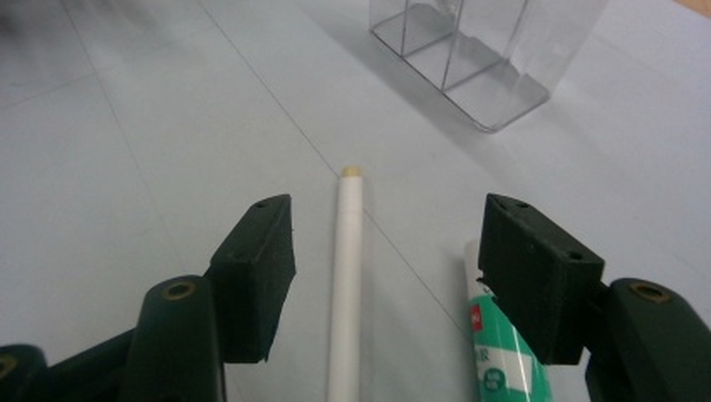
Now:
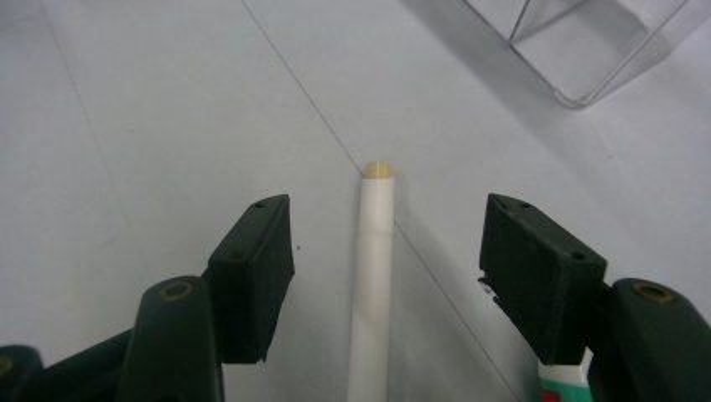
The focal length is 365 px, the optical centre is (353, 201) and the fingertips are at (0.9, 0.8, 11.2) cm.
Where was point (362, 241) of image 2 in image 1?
[340, 222]
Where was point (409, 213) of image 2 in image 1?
[375, 203]
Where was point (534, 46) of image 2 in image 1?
[458, 93]
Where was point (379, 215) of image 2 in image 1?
[352, 201]
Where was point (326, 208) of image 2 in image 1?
[312, 202]
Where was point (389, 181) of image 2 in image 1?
[359, 179]
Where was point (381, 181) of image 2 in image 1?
[353, 179]
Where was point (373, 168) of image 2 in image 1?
[346, 170]
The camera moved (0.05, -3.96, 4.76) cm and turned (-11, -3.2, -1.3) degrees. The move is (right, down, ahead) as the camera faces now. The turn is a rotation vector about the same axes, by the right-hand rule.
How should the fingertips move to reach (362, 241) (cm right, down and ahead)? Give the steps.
Match in image 1: (340, 222)
Lens distortion: small
Corrected for the turn = (340, 222) rotated by (11, 3.2, 1.3) degrees = (361, 152)
Shift in y = 152 - 241 = -89 px
Pixels from centre = 152 - 201 = -49 px
Depth = (focal length * move down - pixels from centre * move ahead) / shift = (365 * (-3.96) - (-49) * 4.76) / (-89) = (-1445.4 - (-233.24)) / (-89) = -1212.16 / (-89) = 13.6 cm
Right of the camera = (x - centre x) * depth / focal length = (362 - 353) * 13.6 / 365 = 0.3 cm
Down from the camera = (y - centre y) * depth / focal length = (241 - 201) * 13.6 / 365 = 1.5 cm
From the fingertips = (right, down, depth) - fingertips = (0.3, 1.5, 13.6) - (0.9, 0.8, 11.2) = (-0.6, 0.7, 2.4) cm
Is that point where the fingertips would close? no
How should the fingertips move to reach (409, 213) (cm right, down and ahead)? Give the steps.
Match in image 1: (375, 203)
Lens distortion: small
Corrected for the turn = (375, 203) rotated by (11, 3.2, 1.3) degrees = (397, 133)
Shift in y = 133 - 213 = -80 px
Pixels from centre = 133 - 201 = -68 px
Depth = (focal length * move down - pixels from centre * move ahead) / shift = (365 * (-3.96) - (-68) * 4.76) / (-80) = (-1445.4 - (-323.68)) / (-80) = -1121.72 / (-80) = 14.0 cm
Right of the camera = (x - centre x) * depth / focal length = (409 - 353) * 14.0 / 365 = 2.1 cm
Down from the camera = (y - centre y) * depth / focal length = (213 - 201) * 14.0 / 365 = 0.5 cm
From the fingertips = (right, down, depth) - fingertips = (2.1, 0.5, 14.0) - (0.9, 0.8, 11.2) = (1.2, -0.3, 2.8) cm
Is that point where the fingertips would close? no
